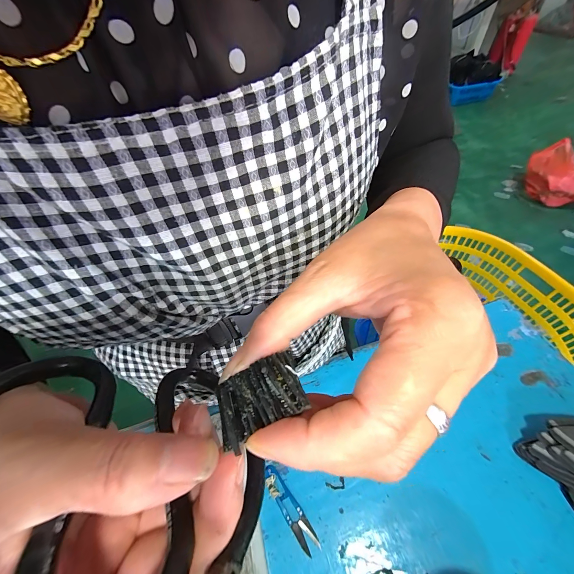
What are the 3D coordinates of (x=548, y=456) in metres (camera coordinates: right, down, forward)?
(0.348, 0.226, 0.360)

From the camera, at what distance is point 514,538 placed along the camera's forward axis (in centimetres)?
33.7

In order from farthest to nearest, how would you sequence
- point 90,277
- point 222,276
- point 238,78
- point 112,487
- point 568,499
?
point 568,499 → point 222,276 → point 90,277 → point 238,78 → point 112,487

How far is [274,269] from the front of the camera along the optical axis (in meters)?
0.176

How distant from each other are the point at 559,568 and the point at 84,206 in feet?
1.906

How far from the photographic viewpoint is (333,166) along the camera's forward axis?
0.147 meters

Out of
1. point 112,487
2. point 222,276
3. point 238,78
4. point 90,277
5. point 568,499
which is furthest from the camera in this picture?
point 568,499

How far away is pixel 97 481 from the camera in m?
0.075

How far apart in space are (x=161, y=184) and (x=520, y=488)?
549 millimetres

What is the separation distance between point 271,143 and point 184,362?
0.702 feet

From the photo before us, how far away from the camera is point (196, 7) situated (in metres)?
0.096

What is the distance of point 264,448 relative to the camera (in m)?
0.081

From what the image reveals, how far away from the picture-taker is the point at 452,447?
0.399 m

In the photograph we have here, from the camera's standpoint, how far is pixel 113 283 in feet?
0.442

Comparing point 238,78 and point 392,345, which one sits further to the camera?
point 238,78

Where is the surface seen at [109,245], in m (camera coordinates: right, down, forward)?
(-0.087, -0.020, 0.132)

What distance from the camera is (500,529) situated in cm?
34.3

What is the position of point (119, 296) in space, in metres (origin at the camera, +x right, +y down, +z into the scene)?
(-0.088, 0.005, 0.141)

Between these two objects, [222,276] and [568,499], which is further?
[568,499]

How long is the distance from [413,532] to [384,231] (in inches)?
16.71

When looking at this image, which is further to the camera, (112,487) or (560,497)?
(560,497)

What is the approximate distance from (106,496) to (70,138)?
0.112 meters

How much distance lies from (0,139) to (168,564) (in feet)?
0.473
